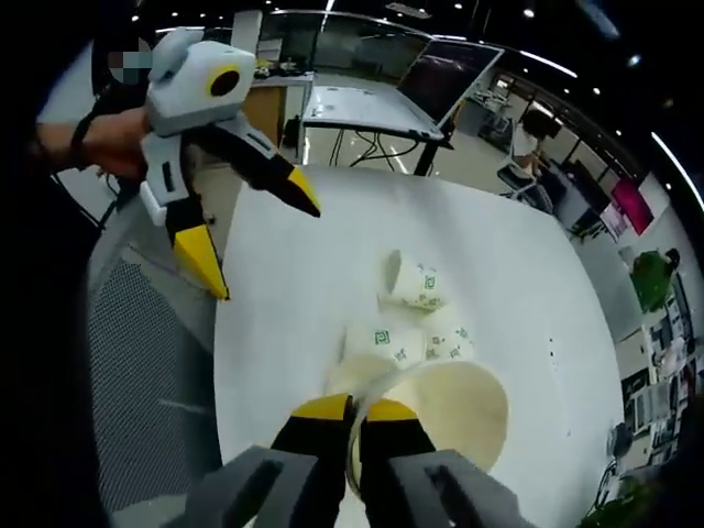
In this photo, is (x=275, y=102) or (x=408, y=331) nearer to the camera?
(x=408, y=331)

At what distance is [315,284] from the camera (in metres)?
0.320

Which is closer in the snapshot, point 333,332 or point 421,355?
point 421,355

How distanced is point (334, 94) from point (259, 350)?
0.583 m

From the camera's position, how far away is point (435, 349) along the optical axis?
26.2 centimetres

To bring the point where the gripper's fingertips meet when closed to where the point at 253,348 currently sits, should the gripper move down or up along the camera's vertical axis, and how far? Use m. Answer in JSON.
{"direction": "down", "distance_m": 0.026}

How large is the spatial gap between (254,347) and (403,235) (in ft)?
1.002

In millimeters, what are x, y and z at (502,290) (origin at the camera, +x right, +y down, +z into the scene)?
(300, 18, 396)

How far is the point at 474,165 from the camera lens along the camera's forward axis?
2.492 m

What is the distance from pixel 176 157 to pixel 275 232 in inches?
9.92

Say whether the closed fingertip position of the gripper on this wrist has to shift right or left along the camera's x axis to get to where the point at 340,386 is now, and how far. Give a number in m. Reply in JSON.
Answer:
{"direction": "left", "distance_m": 0.022}

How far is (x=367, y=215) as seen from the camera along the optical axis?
1.367ft

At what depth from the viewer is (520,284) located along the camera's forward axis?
0.421 m

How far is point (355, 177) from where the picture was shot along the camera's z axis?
47.7cm

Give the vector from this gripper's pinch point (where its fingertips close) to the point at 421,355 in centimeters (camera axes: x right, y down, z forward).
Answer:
(6.1, 2.2, 9.9)

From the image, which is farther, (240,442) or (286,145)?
(286,145)

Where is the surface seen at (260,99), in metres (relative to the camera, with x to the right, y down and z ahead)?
(-0.643, -1.264, 1.134)

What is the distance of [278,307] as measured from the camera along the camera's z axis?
0.291 meters

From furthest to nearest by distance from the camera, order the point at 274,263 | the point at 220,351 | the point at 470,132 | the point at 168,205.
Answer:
the point at 470,132 → the point at 274,263 → the point at 220,351 → the point at 168,205

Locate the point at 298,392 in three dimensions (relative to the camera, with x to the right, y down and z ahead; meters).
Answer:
(-0.063, 0.128, 0.241)

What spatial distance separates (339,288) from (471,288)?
0.782ft

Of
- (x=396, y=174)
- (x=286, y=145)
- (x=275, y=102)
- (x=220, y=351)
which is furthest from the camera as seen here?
(x=286, y=145)

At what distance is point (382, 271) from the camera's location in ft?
1.163

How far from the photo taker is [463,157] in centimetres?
253.6

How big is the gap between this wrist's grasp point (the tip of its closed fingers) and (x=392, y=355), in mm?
104

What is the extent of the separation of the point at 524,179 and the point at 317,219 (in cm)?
190.5

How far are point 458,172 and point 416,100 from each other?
222.3cm
